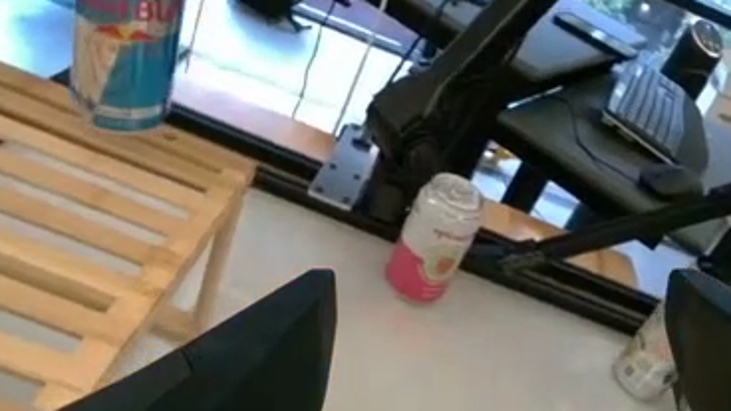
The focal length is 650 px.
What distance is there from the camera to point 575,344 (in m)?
0.671

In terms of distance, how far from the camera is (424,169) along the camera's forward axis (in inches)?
26.69

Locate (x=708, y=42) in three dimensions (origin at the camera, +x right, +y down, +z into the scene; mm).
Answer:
(971, -462, 1705)

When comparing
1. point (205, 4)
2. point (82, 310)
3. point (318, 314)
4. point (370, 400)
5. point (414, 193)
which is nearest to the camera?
point (318, 314)

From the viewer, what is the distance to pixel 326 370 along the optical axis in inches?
3.99

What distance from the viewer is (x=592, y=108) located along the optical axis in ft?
3.507

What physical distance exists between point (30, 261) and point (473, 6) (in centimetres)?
85.6

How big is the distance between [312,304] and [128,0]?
27.7 cm

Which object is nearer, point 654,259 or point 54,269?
point 54,269

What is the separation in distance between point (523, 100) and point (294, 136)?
1.263 feet

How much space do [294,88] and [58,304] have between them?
7.985 ft

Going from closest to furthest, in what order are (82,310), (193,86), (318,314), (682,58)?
(318,314)
(82,310)
(193,86)
(682,58)

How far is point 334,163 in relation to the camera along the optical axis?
30.03 inches

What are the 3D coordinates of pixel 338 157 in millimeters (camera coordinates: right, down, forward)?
(-29, -57, 777)

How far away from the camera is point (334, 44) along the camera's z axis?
310.9cm

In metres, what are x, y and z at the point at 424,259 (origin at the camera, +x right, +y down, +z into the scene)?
(0.057, 0.050, 0.610)

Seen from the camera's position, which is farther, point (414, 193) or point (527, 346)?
point (414, 193)

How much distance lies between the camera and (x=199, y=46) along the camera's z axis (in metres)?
2.704

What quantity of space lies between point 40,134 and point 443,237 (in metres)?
0.336

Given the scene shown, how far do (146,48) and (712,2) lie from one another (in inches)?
143.05

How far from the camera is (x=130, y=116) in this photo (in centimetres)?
36.3

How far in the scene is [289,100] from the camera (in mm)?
2593
